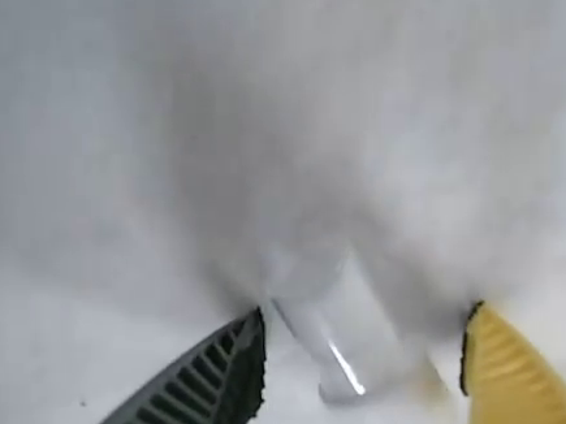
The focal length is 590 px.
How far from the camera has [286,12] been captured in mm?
100

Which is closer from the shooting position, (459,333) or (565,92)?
(565,92)

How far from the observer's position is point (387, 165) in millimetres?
110

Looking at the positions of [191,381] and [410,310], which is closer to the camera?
[191,381]

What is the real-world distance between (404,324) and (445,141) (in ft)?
0.14

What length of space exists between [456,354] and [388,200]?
1.61 inches

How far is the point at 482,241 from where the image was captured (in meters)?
0.12

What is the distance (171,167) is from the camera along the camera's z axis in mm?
113

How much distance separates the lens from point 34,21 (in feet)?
0.34

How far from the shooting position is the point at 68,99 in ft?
0.36

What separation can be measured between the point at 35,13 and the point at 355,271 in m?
0.08

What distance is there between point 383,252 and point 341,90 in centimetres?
3.4

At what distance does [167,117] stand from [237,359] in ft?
0.15

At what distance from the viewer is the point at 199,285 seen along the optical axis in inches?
4.84

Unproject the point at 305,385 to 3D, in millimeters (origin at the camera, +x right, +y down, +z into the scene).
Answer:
(5, 40, 134)

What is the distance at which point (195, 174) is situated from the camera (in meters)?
0.11

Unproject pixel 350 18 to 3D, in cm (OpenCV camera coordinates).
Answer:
(1.2, -3.3, 10.0)

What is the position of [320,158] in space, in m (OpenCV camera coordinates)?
(0.007, -0.010, 0.110)

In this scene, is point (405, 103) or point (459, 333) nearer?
point (405, 103)

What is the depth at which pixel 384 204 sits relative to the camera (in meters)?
0.11

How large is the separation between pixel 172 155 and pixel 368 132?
0.04 m
